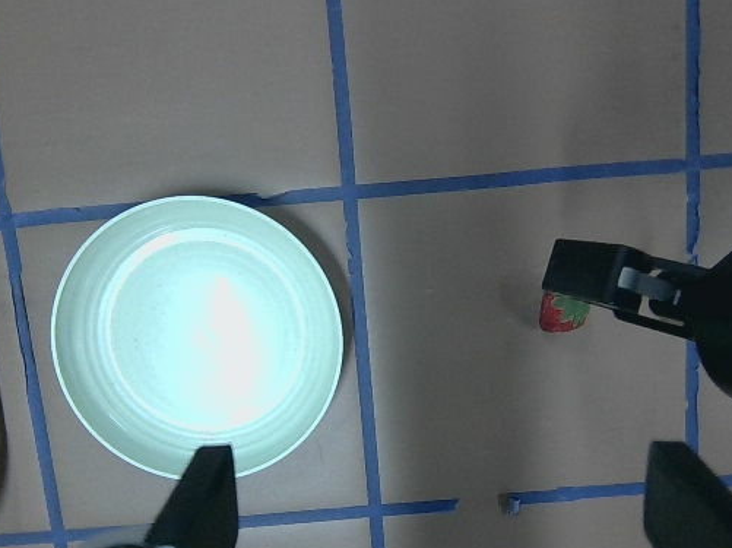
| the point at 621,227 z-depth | 47.3 cm |
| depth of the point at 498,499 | 50.2 cm |
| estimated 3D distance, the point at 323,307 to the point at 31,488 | 26.0 cm |
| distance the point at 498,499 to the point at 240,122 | 32.9 cm |
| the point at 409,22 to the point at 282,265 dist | 18.3 cm |
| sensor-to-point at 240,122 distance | 46.8 cm |
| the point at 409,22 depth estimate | 45.8 cm |
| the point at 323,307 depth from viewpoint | 46.9 cm |
